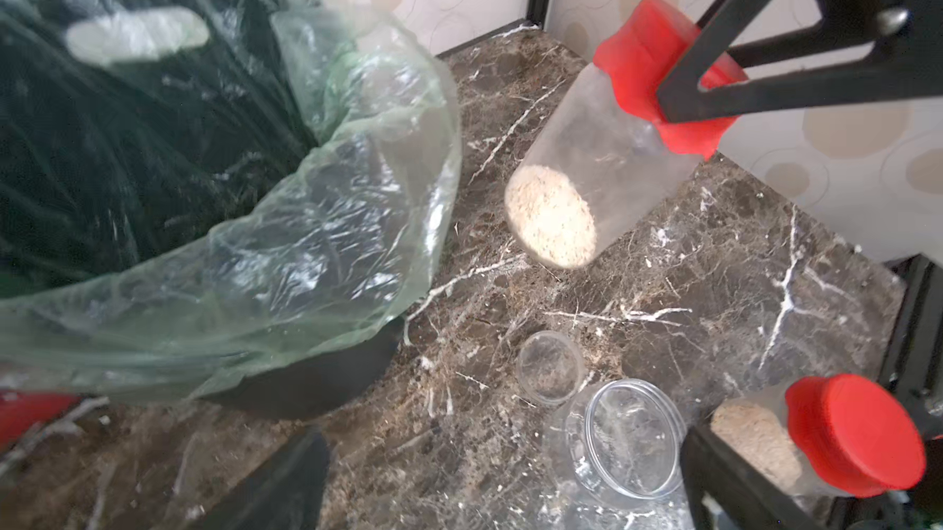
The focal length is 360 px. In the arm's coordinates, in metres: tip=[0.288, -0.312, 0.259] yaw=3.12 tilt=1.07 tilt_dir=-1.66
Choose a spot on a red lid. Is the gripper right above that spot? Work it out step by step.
Red lid: at (852, 428)
Spot straight below the gripper: (467, 482)
Gap right in the image ≈ 0.244 m
Gap up in the image ≈ 0.024 m
Image right, in the arm's axes = (cos(yaw), sin(yaw)) = (cos(3.12), sin(3.12)) = (-1.000, 0.022)
Image up, in the arm's axes = (-sin(yaw), cos(yaw)) = (-0.022, -1.000)
Move = gap right × image right + gap up × image up = 0.244 × (-1.000, 0.022) + 0.024 × (-0.022, -1.000) = (-0.245, -0.019) m
Goal = tip + move = (0.288, -0.312) + (-0.245, -0.019) = (0.043, -0.331) m
Distance to move = √((-0.245)² + (-0.019)²) = 0.246 m
Lined up (within 0.02 m)? 0.246 ≥ 0.02, so no
